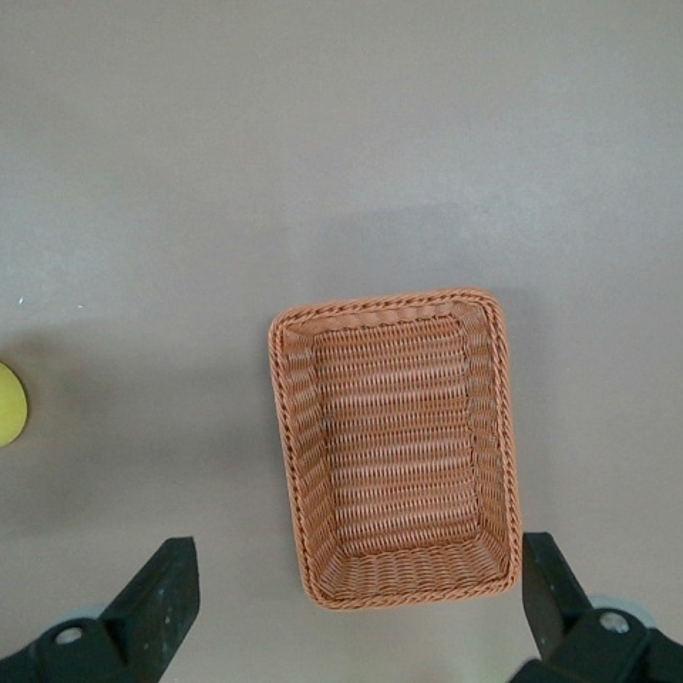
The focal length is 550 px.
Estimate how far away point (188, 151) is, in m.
0.601
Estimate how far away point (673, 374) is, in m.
0.627
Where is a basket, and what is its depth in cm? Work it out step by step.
Pixel: (392, 397)
Endpoints: (382, 298), (415, 602)
Size in the image = sqrt((415 - 382)^2 + (602 - 298)^2) = 306 px
Physical size: about 33.0 cm
Distance = focal length * physical size / size in the image = 550 * 33.0 / 306 = 59.3 cm
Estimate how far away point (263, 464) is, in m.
0.649
